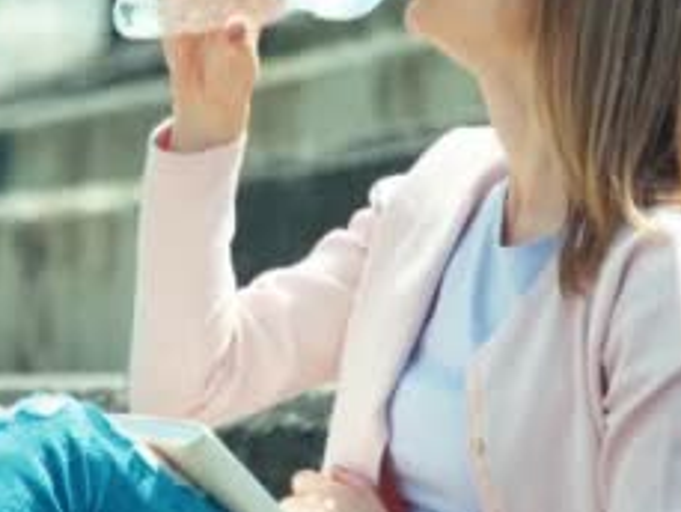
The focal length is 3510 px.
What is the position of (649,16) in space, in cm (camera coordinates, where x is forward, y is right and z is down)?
(365, 32, -25)

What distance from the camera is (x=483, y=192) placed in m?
3.94

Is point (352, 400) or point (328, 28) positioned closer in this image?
point (352, 400)

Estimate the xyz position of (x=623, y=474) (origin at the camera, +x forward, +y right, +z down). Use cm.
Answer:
(340, 27, 21)

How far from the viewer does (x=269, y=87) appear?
995 cm

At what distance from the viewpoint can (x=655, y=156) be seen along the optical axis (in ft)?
12.0

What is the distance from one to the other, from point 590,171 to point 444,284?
337 mm

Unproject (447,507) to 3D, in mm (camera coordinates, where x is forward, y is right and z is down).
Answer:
(3762, 114, 269)

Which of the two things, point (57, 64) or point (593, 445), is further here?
point (57, 64)

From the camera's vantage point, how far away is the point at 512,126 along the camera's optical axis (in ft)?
12.6

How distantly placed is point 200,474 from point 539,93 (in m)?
0.54

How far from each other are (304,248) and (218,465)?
277 centimetres

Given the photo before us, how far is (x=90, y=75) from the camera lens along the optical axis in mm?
16192

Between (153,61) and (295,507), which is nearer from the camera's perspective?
(295,507)

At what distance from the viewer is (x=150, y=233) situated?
413 centimetres

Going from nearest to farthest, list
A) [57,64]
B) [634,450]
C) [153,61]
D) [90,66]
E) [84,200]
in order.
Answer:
[634,450], [84,200], [153,61], [90,66], [57,64]

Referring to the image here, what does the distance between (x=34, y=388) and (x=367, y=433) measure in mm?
1826

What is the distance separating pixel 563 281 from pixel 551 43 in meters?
0.28

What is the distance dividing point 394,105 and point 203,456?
554cm

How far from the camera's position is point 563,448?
3.55m

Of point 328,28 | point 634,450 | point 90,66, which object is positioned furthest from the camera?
point 90,66

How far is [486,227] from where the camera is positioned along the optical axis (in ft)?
12.8

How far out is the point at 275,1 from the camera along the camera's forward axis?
162 inches
